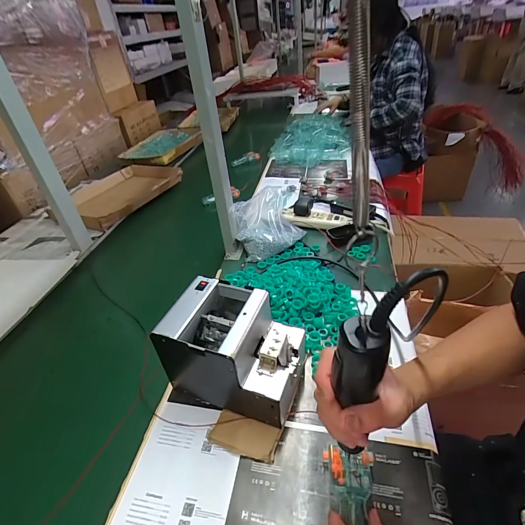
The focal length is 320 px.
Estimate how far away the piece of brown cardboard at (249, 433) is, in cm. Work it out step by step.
Edges: (212, 427), (276, 449)
Actual size ≈ 9.6 cm
Size in the image = √((276 - 212)² + (449 - 427)²) = 68 px
Depth = focal length · actual size / size in the image = 320 · 9.6 / 68 = 45.2 cm
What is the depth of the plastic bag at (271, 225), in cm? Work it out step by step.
Edges: (254, 195), (278, 253)
Actual size ≈ 15.9 cm
Size in the image = √((278 - 254)² + (253 - 195)²) = 63 px
Depth = focal length · actual size / size in the image = 320 · 15.9 / 63 = 80.8 cm
